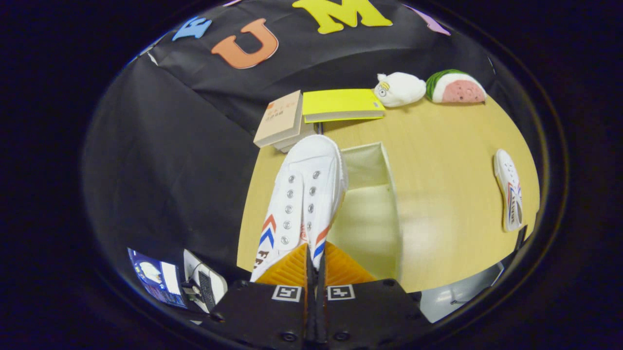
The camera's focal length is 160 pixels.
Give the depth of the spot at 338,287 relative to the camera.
6.5 cm.
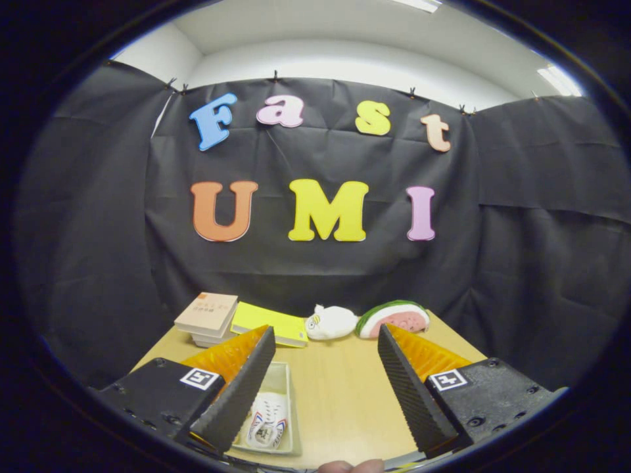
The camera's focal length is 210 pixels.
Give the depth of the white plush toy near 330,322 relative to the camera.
66.5 cm.
